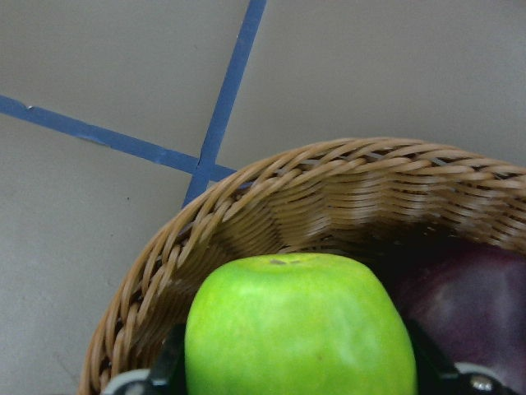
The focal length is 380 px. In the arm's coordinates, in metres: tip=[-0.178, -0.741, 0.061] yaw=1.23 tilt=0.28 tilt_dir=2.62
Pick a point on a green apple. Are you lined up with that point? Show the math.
Green apple: at (300, 329)
Going straight down, the gripper lands at: (292, 335)
Error right in the image ≈ 0.000 m
Error up in the image ≈ 0.005 m
Image right, in the arm's axes = (cos(yaw), sin(yaw)) = (cos(1.23), sin(1.23)) = (0.334, 0.942)
Image up, in the arm's axes = (-sin(yaw), cos(yaw)) = (-0.942, 0.334)
Move = error right · image right + error up · image up = 0.000 · (0.334, 0.942) + 0.005 · (-0.942, 0.334) = (-0.005, 0.002) m
New position = tip + move = (-0.178, -0.741) + (-0.005, 0.002) = (-0.183, -0.739) m
Length of the move = √((-0.005)² + 0.002²) = 0.005 m
Lined up (within 0.02 m)? 0.005 < 0.02, so yes
